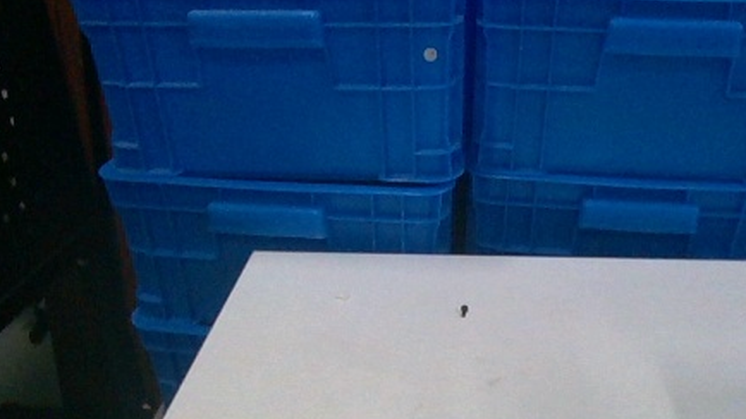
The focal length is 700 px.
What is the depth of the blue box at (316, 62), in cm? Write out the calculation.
Actual span ≈ 29.8 cm
Endpoints: (96, 59), (463, 64)
Span in the image = √((463 - 96)² + (64 - 59)²) = 367 px
Distance from the camera = focal length · actual span / span in the image = 700 · 29.8 / 367 = 56.8 cm
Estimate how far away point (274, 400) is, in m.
0.442
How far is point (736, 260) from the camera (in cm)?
64.1
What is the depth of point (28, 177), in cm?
92.0
